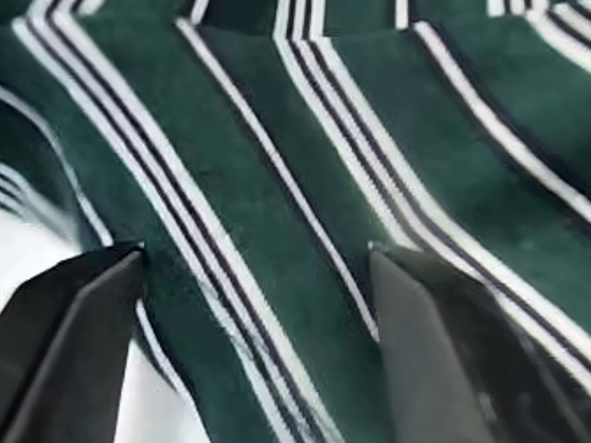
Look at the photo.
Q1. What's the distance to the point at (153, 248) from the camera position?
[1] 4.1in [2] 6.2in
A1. 1

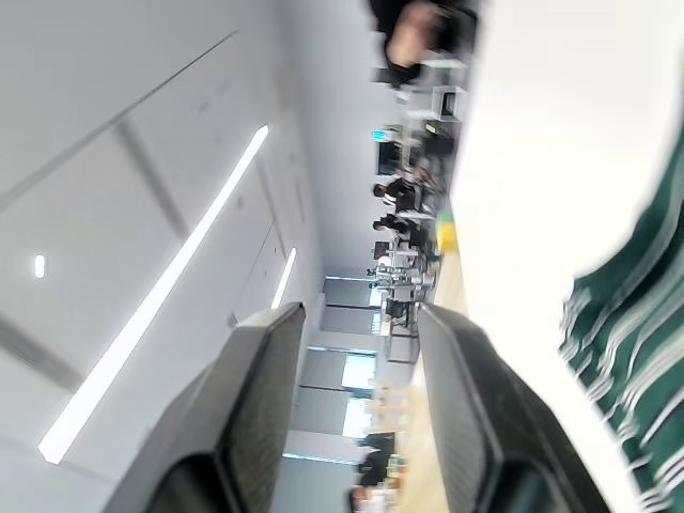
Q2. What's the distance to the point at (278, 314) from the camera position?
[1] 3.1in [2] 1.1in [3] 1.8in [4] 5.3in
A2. 1

